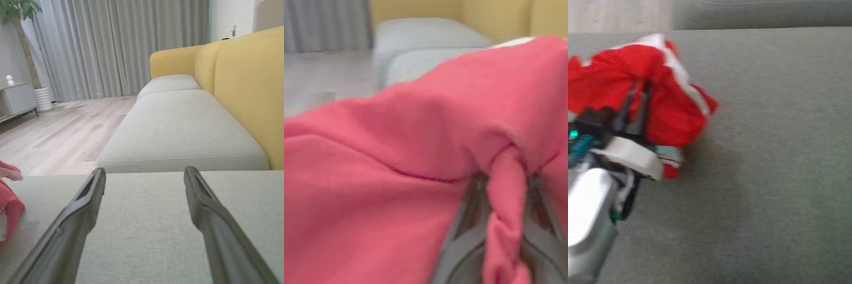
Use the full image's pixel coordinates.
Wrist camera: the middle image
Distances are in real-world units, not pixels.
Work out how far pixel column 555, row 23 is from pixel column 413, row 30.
3.2 ft
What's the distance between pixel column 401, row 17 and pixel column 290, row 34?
3.9 ft
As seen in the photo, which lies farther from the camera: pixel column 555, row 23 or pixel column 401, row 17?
pixel column 401, row 17
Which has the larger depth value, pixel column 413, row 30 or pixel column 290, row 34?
pixel column 290, row 34
